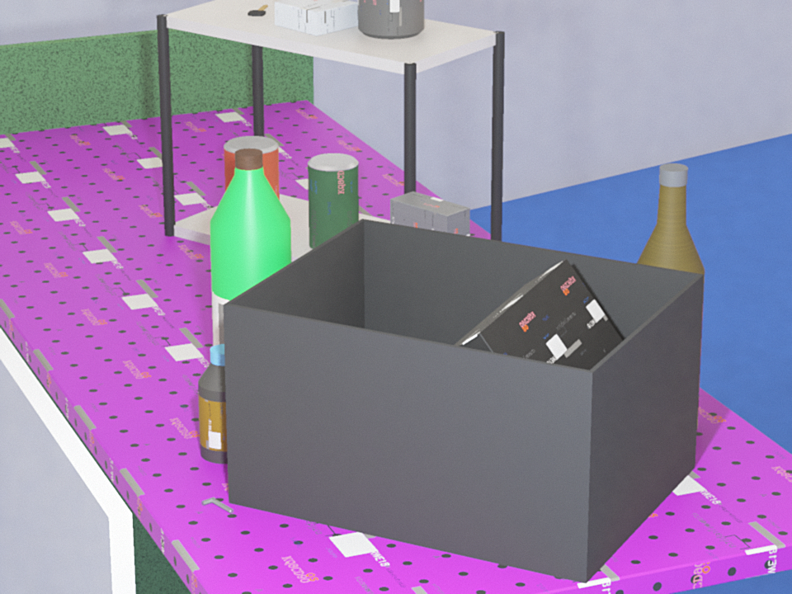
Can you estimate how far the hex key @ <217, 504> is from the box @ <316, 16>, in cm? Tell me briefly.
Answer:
82 cm or so.
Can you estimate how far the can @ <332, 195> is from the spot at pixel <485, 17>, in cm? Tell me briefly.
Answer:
300 cm or so.
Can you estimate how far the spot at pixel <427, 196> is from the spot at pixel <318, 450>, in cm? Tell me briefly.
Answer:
57 cm or so.
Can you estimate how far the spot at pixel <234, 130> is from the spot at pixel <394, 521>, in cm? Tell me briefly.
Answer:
145 cm or so.
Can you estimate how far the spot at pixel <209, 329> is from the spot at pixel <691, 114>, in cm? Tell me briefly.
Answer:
382 cm or so.
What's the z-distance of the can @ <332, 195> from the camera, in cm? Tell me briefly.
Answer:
Estimated at 314 cm.
